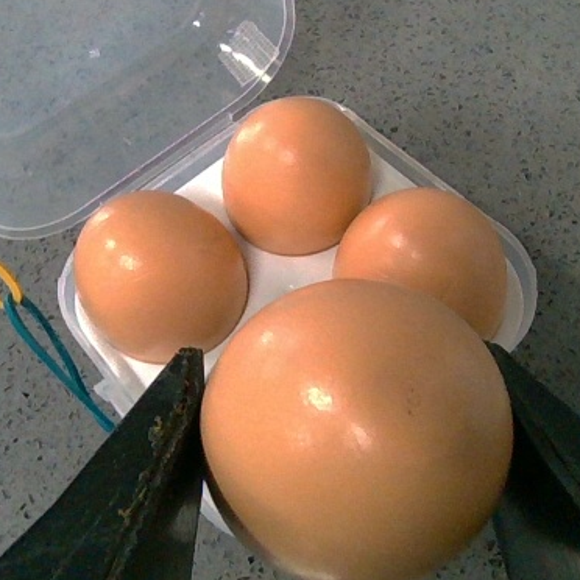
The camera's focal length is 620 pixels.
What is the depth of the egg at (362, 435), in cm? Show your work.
True size ≈ 3.9 cm
Opposite edges: (203, 435), (512, 435)
Apparent size = 512 − 203 = 309 px
Depth = focal length × true size ÷ apparent size = 620 × 3.9 ÷ 309 = 7.8 cm
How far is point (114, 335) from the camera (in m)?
0.15
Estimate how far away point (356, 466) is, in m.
0.07
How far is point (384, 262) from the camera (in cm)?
13.8
